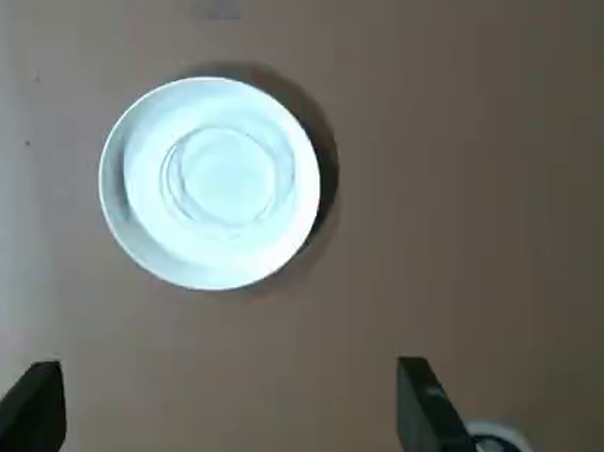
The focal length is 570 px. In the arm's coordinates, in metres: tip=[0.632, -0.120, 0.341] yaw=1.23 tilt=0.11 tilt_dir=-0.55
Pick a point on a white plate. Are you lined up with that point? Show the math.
White plate: pixel (207, 166)
Going straight down, the gripper lands at: (266, 143)
Error right in the image ≈ -0.050 m
Error up in the image ≈ -0.021 m
Image right, in the arm's axes = (cos(yaw), sin(yaw)) = (cos(1.23), sin(1.23)) = (0.334, 0.942)
Image up, in the arm's axes = (-sin(yaw), cos(yaw)) = (-0.942, 0.334)
Move = error right × image right + error up × image up = -0.050 × (0.334, 0.942) + (-0.021) × (-0.942, 0.334) = (0.003, -0.054) m
Goal = tip + move = (0.632, -0.120) + (0.003, -0.054) = (0.635, -0.174) m
Length of the move = √(0.003² + (-0.054)²) = 0.054 m
Lined up (within 0.02 m)? 0.054 ≥ 0.02, so no
